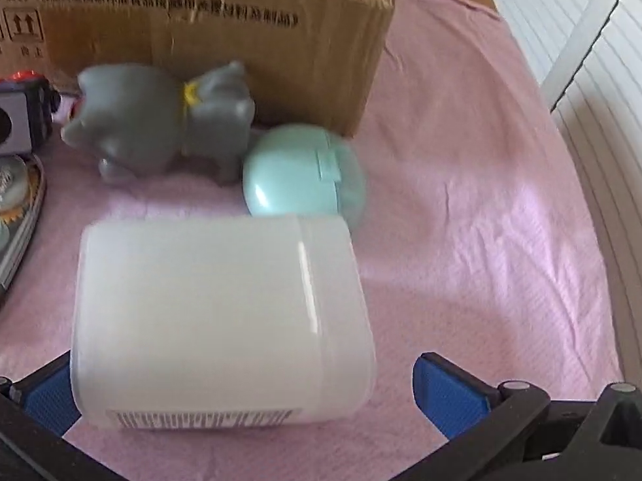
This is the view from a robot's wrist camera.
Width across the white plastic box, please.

~0.084 m

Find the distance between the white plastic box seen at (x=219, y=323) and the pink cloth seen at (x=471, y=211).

~0.149 m

